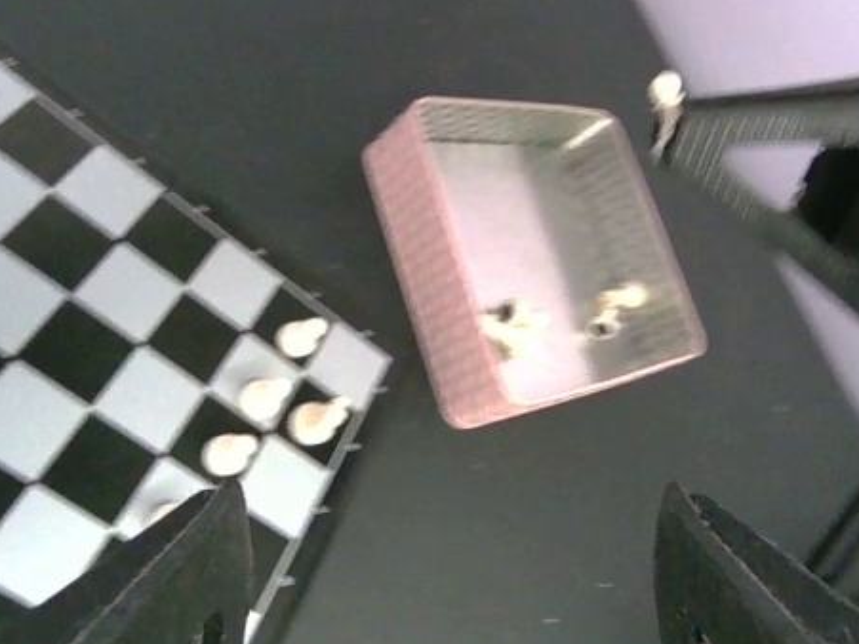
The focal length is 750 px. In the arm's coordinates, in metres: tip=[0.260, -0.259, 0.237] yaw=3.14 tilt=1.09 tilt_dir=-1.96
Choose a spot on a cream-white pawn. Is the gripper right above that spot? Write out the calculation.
Cream-white pawn: pixel (229, 450)
Going straight down, the gripper lands at: (85, 625)
Gap right in the image ≈ 0.037 m
Gap up in the image ≈ 0.064 m
Image right, in the arm's axes = (cos(yaw), sin(yaw)) = (cos(3.14), sin(3.14)) = (-1.000, 0.002)
Image up, in the arm's axes = (-sin(yaw), cos(yaw)) = (-0.002, -1.000)
Move = gap right × image right + gap up × image up = 0.037 × (-1.000, 0.002) + 0.064 × (-0.002, -1.000) = (-0.037, -0.064) m
Goal = tip + move = (0.260, -0.259) + (-0.037, -0.064) = (0.223, -0.323) m
Length of the move = √((-0.037)² + (-0.064)²) = 0.074 m
Lined up (within 0.02 m)? 0.074 ≥ 0.02, so no
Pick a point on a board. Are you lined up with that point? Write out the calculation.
Board: pixel (56, 324)
Going straight down, the gripper lands at: (85, 625)
Gap right in the image ≈ -0.034 m
Gap up in the image ≈ 0.100 m
Image right, in the arm's axes = (cos(yaw), sin(yaw)) = (cos(3.14), sin(3.14)) = (-1.000, 0.002)
Image up, in the arm's axes = (-sin(yaw), cos(yaw)) = (-0.002, -1.000)
Move = gap right × image right + gap up × image up = -0.034 × (-1.000, 0.002) + 0.100 × (-0.002, -1.000) = (0.034, -0.100) m
Goal = tip + move = (0.260, -0.259) + (0.034, -0.100) = (0.294, -0.359) m
Length of the move = √(0.034² + (-0.100)²) = 0.106 m
Lined up (within 0.02 m)? 0.106 ≥ 0.02, so no
